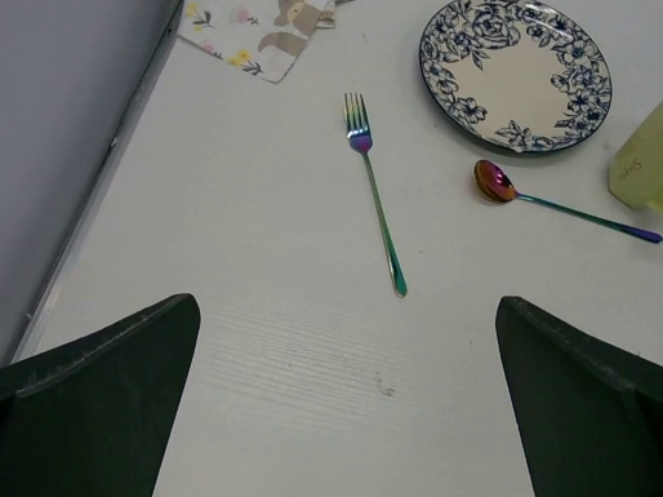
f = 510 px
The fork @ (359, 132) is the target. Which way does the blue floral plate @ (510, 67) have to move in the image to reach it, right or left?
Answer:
Left
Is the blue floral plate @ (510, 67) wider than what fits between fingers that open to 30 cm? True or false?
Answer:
False
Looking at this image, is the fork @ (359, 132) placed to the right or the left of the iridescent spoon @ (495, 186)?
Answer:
Left
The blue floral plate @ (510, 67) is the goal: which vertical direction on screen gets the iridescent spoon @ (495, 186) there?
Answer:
Up
